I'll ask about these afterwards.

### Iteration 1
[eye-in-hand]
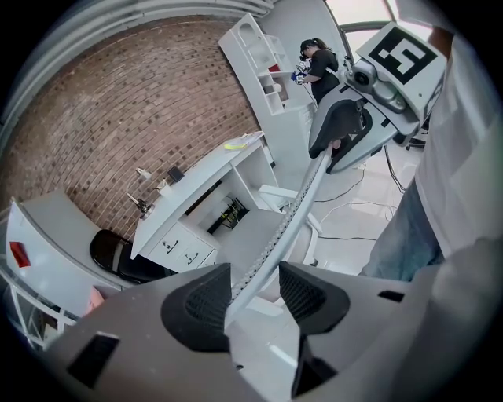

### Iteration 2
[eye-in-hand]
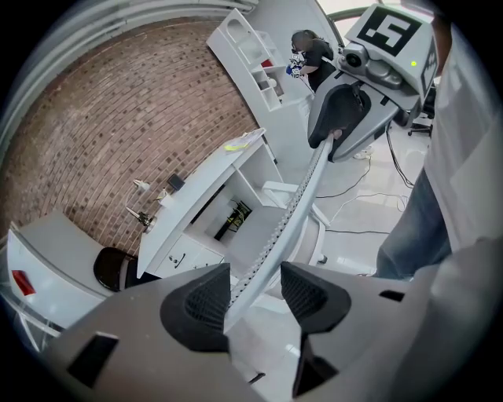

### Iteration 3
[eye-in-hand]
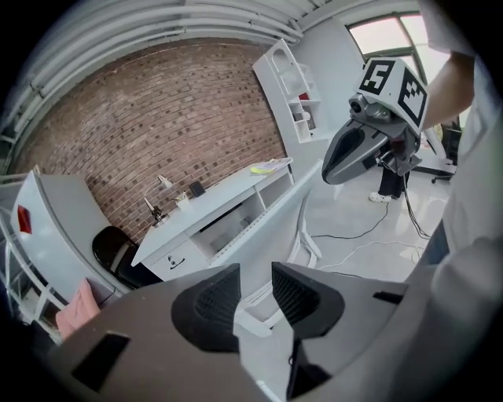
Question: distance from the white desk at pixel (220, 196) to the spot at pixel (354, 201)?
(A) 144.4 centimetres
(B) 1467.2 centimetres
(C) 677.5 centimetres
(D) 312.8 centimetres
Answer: (A)

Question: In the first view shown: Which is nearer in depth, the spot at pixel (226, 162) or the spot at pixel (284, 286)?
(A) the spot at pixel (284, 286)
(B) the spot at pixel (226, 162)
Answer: (A)

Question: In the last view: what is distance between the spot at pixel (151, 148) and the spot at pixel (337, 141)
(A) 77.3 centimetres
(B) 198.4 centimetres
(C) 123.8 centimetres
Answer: (C)

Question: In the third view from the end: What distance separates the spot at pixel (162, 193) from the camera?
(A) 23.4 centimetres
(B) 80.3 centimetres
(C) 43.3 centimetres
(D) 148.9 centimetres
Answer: (B)

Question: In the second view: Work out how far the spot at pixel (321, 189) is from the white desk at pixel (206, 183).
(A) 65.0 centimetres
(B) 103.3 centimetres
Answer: (B)

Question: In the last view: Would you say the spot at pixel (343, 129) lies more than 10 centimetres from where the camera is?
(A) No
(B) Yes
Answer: (B)

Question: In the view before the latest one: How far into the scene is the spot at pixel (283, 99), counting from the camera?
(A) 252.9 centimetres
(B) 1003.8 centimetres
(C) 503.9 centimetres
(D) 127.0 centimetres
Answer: (D)

